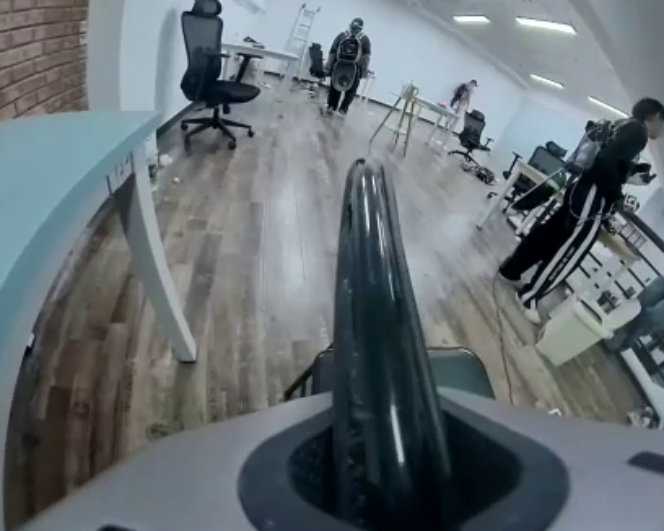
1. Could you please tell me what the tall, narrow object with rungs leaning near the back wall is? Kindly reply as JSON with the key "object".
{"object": "ladder"}
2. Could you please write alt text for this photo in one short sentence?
A tilted wide-angle view of a bright room with a wood-look floor, desks, chairs and a few people.
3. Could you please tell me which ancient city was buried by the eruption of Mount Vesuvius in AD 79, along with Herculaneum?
Pompeii
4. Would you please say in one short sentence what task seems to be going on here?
People wearing backpack-like gear seem to be working around a room of desks, though their exact task isn't clear.
5. The black office chair at [215, 70] from point [235, 217], distance?
1.47 metres
